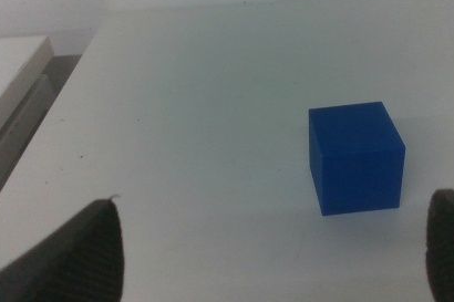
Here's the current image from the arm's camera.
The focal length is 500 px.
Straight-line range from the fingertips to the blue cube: 181 mm.
